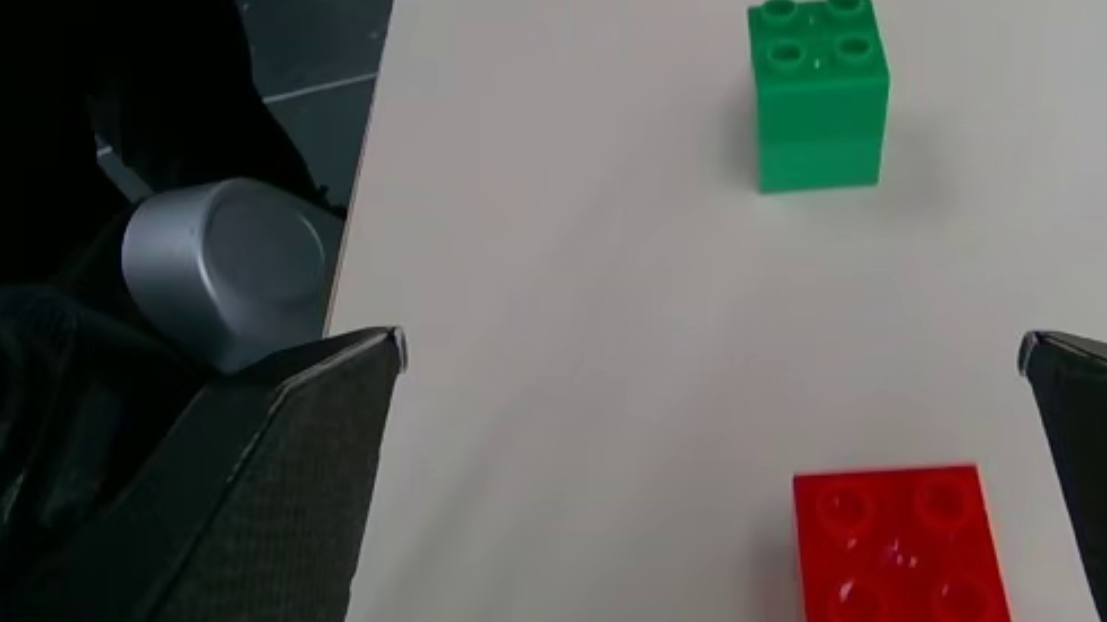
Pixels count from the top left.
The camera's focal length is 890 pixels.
* **the green cube at (819, 61) width across:** 2.8 cm
* **length estimate for the green cube at (819, 61):** 4.4 cm
* **real distance the green cube at (819, 61) to the small red studded plastic brick at (905, 602):** 11.8 cm
